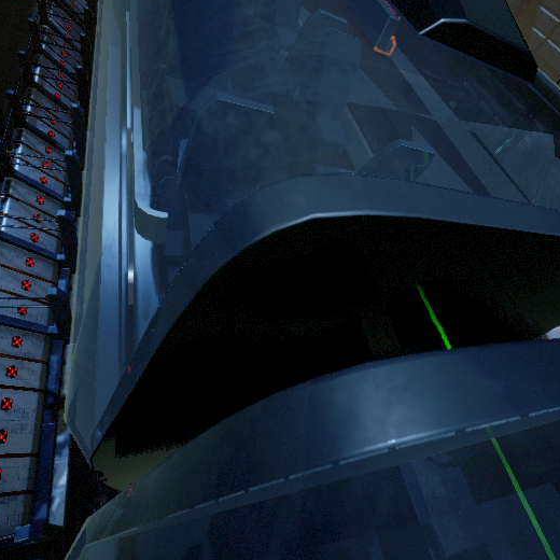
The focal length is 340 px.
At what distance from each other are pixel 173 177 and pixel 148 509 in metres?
3.70

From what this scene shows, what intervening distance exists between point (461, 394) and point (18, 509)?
4605 mm

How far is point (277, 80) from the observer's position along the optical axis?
4.48 m

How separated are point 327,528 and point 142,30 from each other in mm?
8842

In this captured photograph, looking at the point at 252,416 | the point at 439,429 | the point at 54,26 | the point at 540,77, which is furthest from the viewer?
the point at 540,77

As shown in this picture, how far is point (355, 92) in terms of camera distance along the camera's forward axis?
15.5m

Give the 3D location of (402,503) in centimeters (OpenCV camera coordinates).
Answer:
(117, 215, 315)

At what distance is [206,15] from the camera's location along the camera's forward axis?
282 cm

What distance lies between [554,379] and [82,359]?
18.2ft

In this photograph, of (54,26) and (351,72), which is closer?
(351,72)

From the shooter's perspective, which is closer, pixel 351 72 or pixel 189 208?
pixel 189 208

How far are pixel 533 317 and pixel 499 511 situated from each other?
7.59m

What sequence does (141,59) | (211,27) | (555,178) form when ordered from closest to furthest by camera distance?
(211,27)
(141,59)
(555,178)

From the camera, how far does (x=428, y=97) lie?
15.7 m

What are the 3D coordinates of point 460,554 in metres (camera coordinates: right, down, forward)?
(1.01, 1.54, 1.81)

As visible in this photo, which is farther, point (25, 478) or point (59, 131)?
point (59, 131)

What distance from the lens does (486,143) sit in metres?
14.4

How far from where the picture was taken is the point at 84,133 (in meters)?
6.17

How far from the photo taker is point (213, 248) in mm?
834

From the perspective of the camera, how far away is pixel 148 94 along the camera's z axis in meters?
5.71

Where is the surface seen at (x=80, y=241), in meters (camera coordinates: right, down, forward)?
(-3.30, -0.61, 5.82)

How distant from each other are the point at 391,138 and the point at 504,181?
14.9ft

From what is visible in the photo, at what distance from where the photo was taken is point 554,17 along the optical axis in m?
22.1
